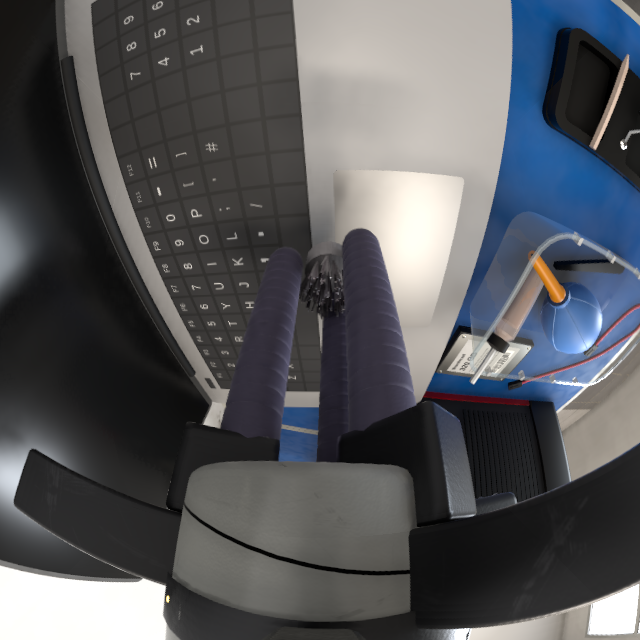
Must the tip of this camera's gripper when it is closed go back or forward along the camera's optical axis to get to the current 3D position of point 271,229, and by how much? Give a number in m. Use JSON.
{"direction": "forward", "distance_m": 0.018}

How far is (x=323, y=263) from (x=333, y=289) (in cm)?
2.3

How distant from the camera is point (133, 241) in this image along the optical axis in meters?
0.16

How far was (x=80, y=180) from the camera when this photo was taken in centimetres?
11.1

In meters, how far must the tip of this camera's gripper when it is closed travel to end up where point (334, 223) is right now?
0.03

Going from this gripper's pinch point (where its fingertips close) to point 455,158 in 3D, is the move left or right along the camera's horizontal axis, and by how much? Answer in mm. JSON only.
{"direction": "right", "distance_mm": 68}

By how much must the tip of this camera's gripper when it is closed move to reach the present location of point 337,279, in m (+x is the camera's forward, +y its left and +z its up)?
(-0.027, -0.003, -0.012)

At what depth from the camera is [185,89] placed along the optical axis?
95mm

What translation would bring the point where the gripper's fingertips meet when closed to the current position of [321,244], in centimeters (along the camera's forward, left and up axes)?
(-0.6, 0.4, 0.8)

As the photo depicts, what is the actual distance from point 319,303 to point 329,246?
2.9 centimetres

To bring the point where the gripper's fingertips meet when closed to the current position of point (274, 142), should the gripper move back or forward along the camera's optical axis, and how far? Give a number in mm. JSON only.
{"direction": "back", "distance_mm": 18}

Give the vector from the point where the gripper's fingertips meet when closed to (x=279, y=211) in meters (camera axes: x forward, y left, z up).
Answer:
(0.010, 0.027, 0.033)

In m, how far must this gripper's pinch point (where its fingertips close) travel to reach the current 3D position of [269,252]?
0.05

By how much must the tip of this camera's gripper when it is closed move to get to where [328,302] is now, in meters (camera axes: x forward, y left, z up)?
(-0.012, 0.001, -0.020)

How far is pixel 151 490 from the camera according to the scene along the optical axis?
196 mm

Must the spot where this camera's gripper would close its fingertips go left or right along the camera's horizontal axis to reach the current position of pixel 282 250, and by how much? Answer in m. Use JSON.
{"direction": "left", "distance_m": 0.021}

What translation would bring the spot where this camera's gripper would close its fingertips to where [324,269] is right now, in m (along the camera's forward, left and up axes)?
(-0.026, 0.003, -0.008)

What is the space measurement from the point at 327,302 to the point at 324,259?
21 millimetres

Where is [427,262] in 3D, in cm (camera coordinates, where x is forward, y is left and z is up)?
(16.8, -7.0, 3.7)

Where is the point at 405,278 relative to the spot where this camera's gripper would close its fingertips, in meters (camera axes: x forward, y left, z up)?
(0.040, -0.053, -0.001)
